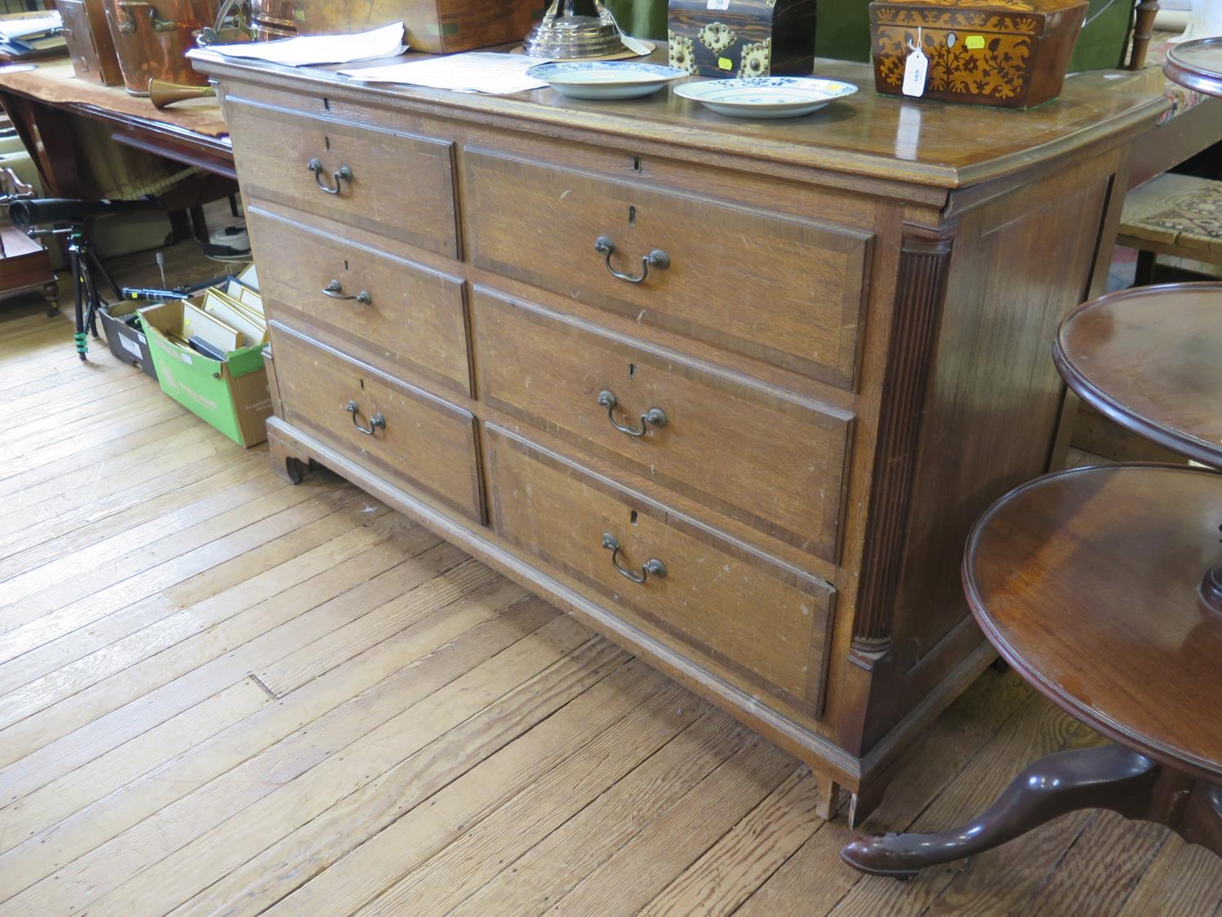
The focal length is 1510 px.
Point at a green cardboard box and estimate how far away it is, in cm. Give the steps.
Pixel: (210, 378)
Edges: (141, 315), (266, 429)
Size in pixels = sqrt((266 - 141)**2 + (429 - 315)**2) = 169 px
True size ~ 43.2 cm
Depth = focal length * true size / size in pixels = 1510 * 43.2 / 169 = 386.0 cm
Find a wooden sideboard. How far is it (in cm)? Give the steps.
Pixel: (688, 376)
Edges: (256, 237), (1048, 457)
Size in pixels = sqrt((1048 - 256)**2 + (457 - 237)**2) = 822 px
True size ~ 134.0 cm
Depth = focal length * true size / size in pixels = 1510 * 134.0 / 822 = 246.2 cm
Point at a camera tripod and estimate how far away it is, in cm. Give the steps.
Pixel: (76, 247)
Edges: (59, 198), (87, 359)
Size in pixels = sqrt((87 - 59)**2 + (359 - 198)**2) = 163 px
True size ~ 46.2 cm
Depth = focal length * true size / size in pixels = 1510 * 46.2 / 163 = 428.0 cm
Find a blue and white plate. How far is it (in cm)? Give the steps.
Pixel: (765, 95)
Edges: (676, 94), (855, 90)
Size in pixels = sqrt((855 - 676)**2 + (94 - 90)**2) = 179 px
True size ~ 27.8 cm
Depth = focal length * true size / size in pixels = 1510 * 27.8 / 179 = 234.5 cm
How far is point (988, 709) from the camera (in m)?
2.81
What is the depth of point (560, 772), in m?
2.69
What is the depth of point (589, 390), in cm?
258.6
